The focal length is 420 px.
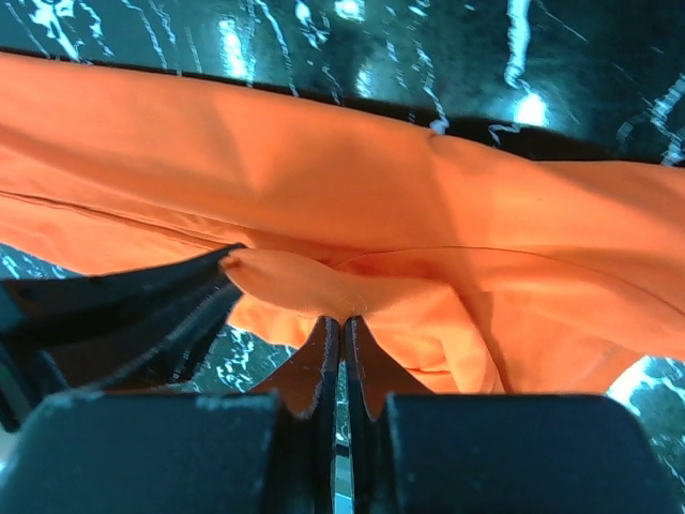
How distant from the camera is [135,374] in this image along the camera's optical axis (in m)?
0.186

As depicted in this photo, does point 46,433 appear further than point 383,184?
No

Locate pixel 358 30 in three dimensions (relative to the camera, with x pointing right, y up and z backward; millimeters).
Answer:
(5, 103, -185)

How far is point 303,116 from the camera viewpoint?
0.702 ft

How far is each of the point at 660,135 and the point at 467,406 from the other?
0.625 feet

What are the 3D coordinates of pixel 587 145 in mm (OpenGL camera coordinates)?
(105, 51, -182)

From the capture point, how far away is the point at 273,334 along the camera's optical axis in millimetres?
332

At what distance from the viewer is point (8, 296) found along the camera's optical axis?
164mm

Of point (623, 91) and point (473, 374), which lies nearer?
point (623, 91)

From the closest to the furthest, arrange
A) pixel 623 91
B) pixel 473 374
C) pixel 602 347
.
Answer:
pixel 623 91
pixel 602 347
pixel 473 374

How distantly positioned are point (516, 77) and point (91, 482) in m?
0.194

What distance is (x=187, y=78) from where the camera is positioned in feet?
0.756

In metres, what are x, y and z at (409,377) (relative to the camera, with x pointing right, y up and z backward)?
(0.013, -0.024, -0.087)

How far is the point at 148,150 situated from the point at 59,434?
27.1 centimetres

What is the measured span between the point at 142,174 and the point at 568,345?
0.287m

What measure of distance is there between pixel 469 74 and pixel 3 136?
317 mm

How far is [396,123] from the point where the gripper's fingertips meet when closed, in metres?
0.104

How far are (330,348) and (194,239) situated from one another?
0.222 meters

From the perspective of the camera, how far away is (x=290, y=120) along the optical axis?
218mm

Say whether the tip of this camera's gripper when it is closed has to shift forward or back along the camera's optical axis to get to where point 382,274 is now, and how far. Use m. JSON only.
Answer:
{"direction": "forward", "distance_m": 0.094}

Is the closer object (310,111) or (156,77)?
(310,111)

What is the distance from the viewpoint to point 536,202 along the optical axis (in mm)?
184

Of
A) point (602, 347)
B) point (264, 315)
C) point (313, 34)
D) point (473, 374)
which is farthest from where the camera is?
point (264, 315)

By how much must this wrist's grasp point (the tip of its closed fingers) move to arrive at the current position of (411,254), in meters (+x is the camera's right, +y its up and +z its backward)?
(0.037, 0.023, -0.083)

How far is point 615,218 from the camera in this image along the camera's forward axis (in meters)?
0.177

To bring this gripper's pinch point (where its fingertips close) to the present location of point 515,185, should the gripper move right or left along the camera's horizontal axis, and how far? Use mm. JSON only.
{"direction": "right", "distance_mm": 76}

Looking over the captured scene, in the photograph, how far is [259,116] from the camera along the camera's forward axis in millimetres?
224
